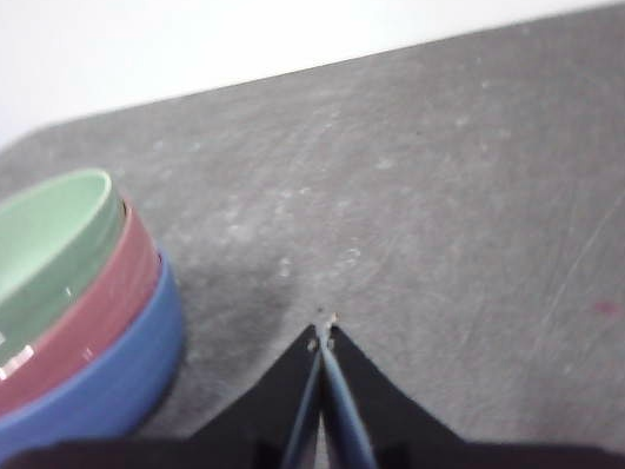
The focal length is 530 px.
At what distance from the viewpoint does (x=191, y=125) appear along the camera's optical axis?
73.5 centimetres

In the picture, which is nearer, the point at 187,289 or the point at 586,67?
the point at 187,289

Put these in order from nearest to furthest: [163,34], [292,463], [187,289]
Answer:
[292,463], [187,289], [163,34]

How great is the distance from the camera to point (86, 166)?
729 mm

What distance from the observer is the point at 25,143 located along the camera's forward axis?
3.124ft

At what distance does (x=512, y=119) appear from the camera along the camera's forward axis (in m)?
0.461

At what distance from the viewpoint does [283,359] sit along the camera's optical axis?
109 mm

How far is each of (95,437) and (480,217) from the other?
26.4cm

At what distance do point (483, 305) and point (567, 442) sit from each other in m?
0.089

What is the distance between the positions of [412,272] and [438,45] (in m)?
0.458

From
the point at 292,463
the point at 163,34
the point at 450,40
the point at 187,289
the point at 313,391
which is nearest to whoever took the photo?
the point at 292,463

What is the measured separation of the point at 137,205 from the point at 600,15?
558mm

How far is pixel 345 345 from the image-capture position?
115 mm

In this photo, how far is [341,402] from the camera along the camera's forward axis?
9.7 centimetres

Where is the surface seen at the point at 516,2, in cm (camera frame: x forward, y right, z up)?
(66.7, 25.6, 29.1)

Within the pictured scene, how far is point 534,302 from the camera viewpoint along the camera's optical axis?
283mm

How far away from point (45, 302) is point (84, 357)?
0.031m

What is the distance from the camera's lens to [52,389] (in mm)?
229

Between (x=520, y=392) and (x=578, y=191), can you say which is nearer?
(x=520, y=392)

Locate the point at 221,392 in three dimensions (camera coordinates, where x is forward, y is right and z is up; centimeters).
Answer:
(30.5, -5.2, -9.1)

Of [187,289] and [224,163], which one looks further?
[224,163]

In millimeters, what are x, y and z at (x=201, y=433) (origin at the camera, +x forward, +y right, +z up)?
(82, -17, -31)

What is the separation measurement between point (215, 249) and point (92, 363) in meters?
0.205
